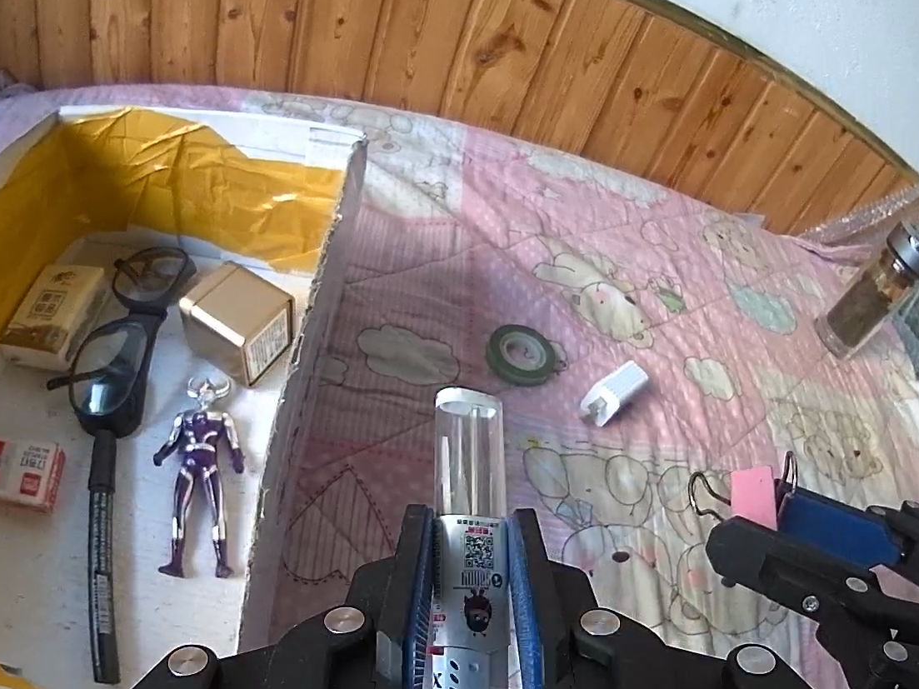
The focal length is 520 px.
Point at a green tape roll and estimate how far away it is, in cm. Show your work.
Location: (521, 354)
Endpoints: (489, 340), (554, 372)
Span in the image = √((554 − 489)² + (372 − 340)²) = 72 px
Physical span ≈ 5.0 cm
Distance = focal length × physical span ÷ span in the image = 520 × 5.0 ÷ 72 = 36.1 cm
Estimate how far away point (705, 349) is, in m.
0.423
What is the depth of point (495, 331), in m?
0.352
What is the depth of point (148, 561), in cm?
21.1
